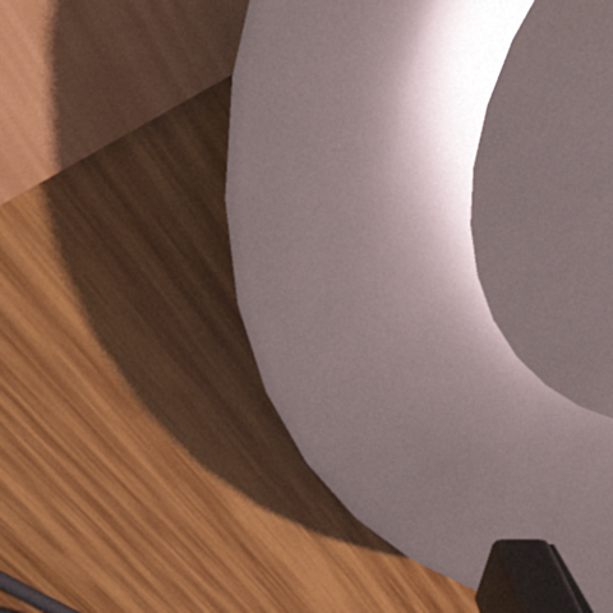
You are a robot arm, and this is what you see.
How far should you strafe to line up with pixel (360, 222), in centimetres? 2.9 to the right
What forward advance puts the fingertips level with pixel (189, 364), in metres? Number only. 0.070
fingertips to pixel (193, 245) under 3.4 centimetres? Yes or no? no
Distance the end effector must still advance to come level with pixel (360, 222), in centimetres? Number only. 6.4
